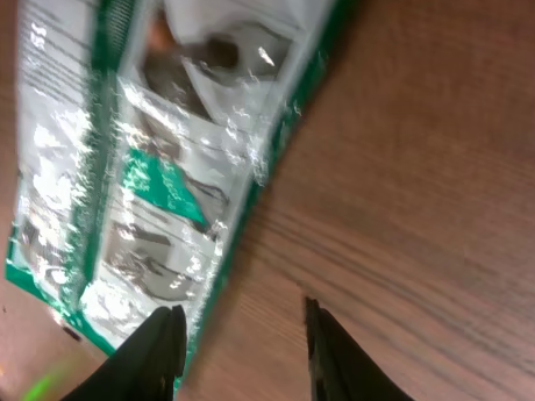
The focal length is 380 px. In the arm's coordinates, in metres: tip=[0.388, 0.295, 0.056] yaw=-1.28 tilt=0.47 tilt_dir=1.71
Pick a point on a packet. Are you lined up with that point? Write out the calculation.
Packet: pixel (172, 67)
Spot straight below the gripper: (309, 231)
Error right in the image ~ -0.049 m
Error up in the image ~ 0.060 m
Image right, in the arm's axes = (cos(yaw), sin(yaw)) = (cos(-1.28), sin(-1.28)) = (0.287, -0.958)
Image up, in the arm's axes = (-sin(yaw), cos(yaw)) = (0.958, 0.287)
Move = error right * image right + error up * image up = -0.049 * (0.287, -0.958) + 0.060 * (0.958, 0.287) = (0.043, 0.064) m
Target = tip + move = (0.388, 0.295) + (0.043, 0.064) = (0.431, 0.359) m
Distance to move = sqrt(0.043**2 + 0.064**2) = 0.077 m
Lined up (within 0.02 m)? 0.077 >= 0.02, so no
